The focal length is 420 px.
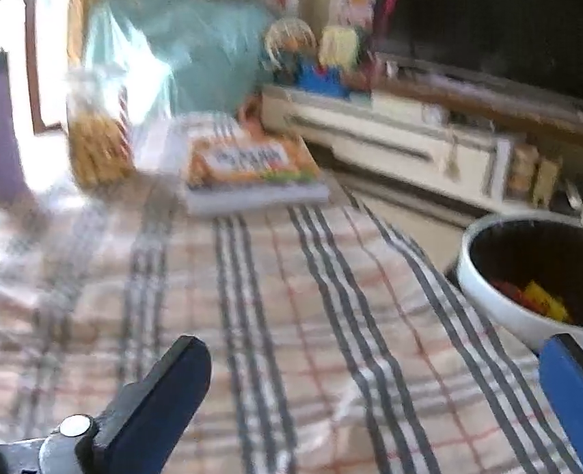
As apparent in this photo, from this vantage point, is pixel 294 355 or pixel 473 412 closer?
pixel 473 412

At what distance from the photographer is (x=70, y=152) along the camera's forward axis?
49.8 cm

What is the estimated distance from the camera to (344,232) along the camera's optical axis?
1.336 ft

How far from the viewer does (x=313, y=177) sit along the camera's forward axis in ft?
1.593

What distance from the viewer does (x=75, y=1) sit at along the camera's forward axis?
194.6 centimetres

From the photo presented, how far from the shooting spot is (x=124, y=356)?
0.900ft

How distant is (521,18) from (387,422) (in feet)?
5.025

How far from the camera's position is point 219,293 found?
33.4cm

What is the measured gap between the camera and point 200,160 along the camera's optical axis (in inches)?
20.34

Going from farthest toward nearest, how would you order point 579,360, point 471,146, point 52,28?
point 52,28, point 471,146, point 579,360

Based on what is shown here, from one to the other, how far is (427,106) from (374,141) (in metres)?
0.262

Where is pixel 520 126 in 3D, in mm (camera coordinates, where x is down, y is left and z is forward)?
(-381, -772, 1253)

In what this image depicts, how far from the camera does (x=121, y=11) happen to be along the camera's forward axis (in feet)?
6.398

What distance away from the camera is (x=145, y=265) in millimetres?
363

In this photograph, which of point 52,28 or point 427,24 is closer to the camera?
point 427,24

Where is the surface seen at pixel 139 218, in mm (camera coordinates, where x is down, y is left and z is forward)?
(-19, 168, 443)

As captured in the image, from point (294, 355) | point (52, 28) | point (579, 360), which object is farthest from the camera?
point (52, 28)

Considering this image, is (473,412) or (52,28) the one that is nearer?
(473,412)

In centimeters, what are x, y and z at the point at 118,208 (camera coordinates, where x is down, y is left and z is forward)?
(-3.0, 20.3, 46.3)

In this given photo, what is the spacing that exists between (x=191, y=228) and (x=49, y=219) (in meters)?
0.187

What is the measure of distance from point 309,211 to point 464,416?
274 mm

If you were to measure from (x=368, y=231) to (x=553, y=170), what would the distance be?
121.9 cm
